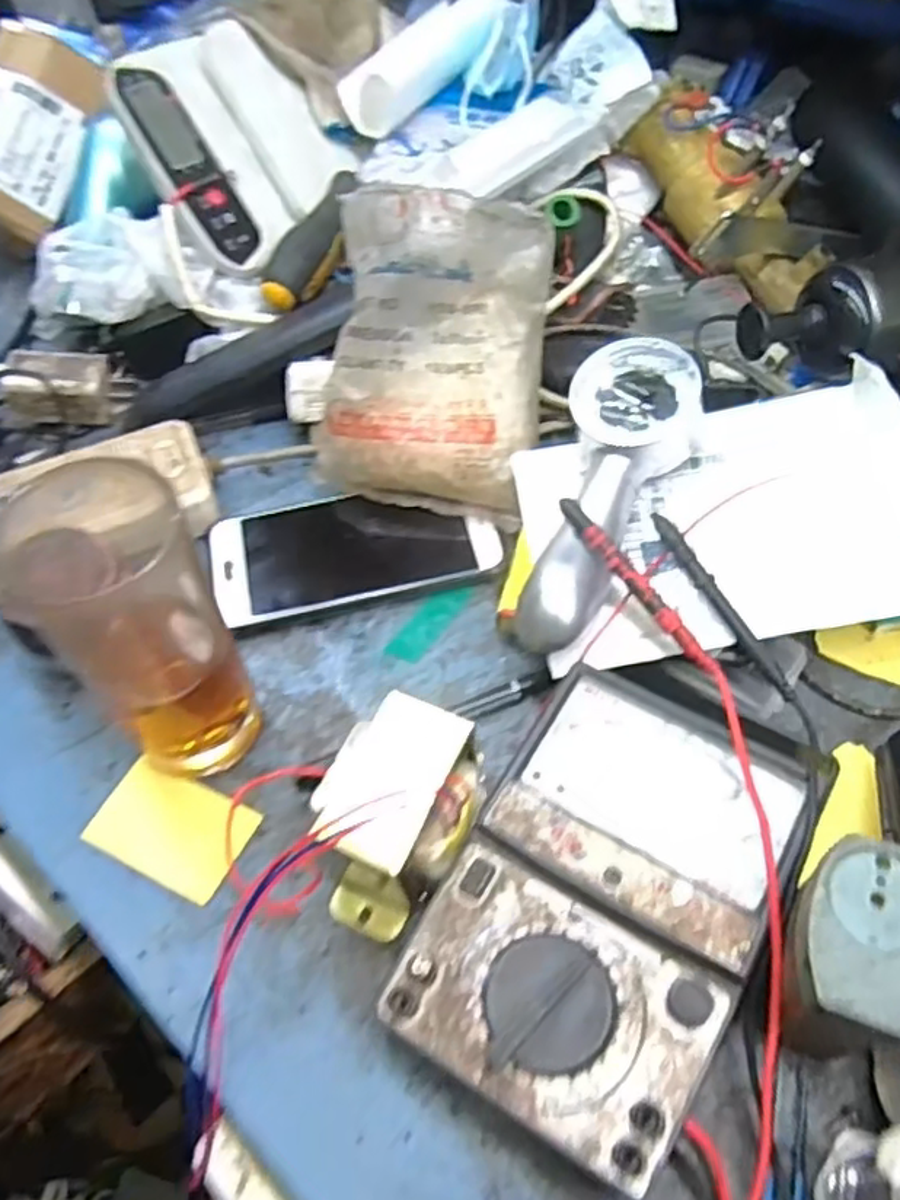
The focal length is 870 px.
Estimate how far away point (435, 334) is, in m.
0.44
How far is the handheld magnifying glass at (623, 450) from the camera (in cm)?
41.0
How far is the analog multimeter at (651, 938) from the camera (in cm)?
33.9
